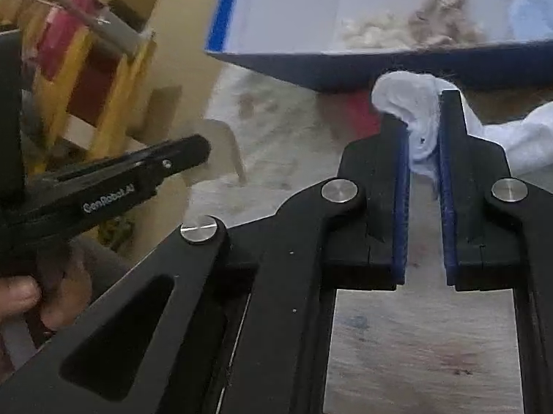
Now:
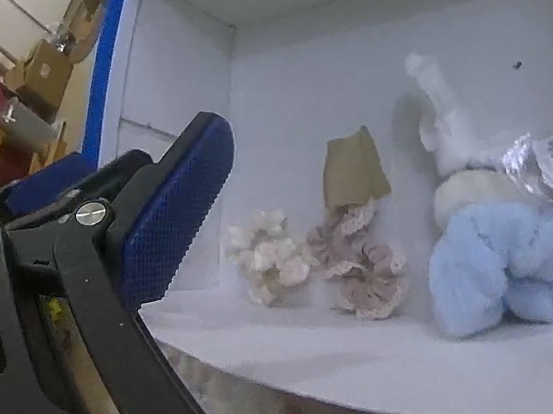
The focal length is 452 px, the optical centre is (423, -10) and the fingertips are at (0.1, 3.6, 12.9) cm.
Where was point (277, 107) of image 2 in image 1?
out of view
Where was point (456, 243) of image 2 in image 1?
out of view
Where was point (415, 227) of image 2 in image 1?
[496, 4]
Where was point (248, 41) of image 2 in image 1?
out of view
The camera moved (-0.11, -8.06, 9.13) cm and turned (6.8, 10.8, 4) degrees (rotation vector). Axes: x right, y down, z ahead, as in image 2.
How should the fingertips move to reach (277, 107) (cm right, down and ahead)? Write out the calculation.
Same point in image 1: out of view, so can't triangulate
Depth by eye ≈ 30.3 cm
Right of the camera ≈ -10.4 cm
Down from the camera ≈ 8.3 cm
From the fingertips = (right, down, depth) - fingertips = (-10.4, 8.3, 30.3) - (0.1, 3.6, 12.9) = (-10.5, 4.7, 17.4) cm
Between the fingers? no
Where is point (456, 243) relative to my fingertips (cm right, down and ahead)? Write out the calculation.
Same point in image 1: out of view, so can't triangulate
Depth by eye ≈ 17.0 cm
Right of the camera ≈ 1.4 cm
Down from the camera ≈ 10.8 cm
From the fingertips = (right, down, depth) - fingertips = (1.4, 10.8, 17.0) - (0.1, 3.6, 12.9) = (1.3, 7.2, 4.1) cm
Between the fingers? no
